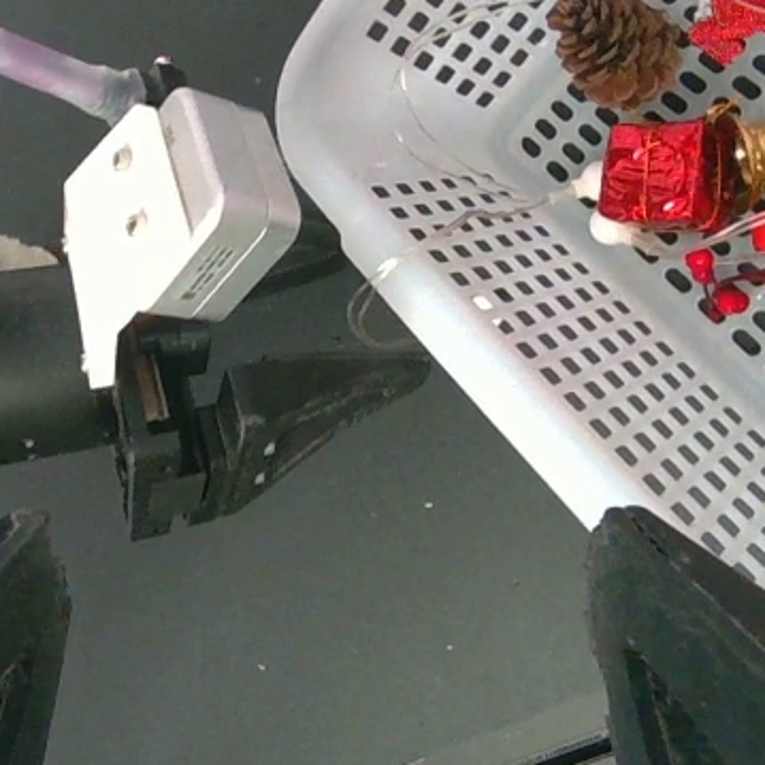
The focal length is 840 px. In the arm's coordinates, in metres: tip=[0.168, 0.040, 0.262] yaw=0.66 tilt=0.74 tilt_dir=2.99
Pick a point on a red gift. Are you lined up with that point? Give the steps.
Red gift: pixel (668, 180)
Where the gripper would land if lowered vertically: (661, 398)
Gap right in the picture ≈ 0.002 m
Gap up in the picture ≈ 0.071 m
Picture right, in the arm's axes = (cos(yaw), sin(yaw)) = (cos(0.66), sin(0.66)) = (0.790, 0.613)
Picture up, in the arm's axes = (-sin(yaw), cos(yaw)) = (-0.613, 0.790)
Move = gap right × picture right + gap up × picture up = 0.002 × (0.790, 0.613) + 0.071 × (-0.613, 0.790) = (-0.042, 0.057) m
Goal = tip + move = (0.168, 0.040) + (-0.042, 0.057) = (0.126, 0.097) m
Distance to move = √((-0.042)² + 0.057²) = 0.071 m
Lined up (within 0.02 m)? 0.071 ≥ 0.02, so no
